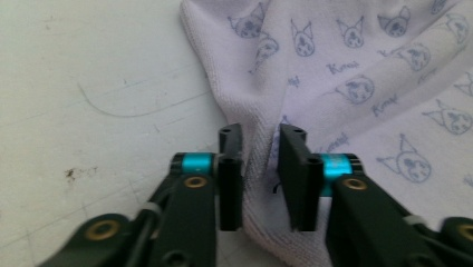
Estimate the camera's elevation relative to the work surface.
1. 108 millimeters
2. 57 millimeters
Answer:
1. 108 millimeters
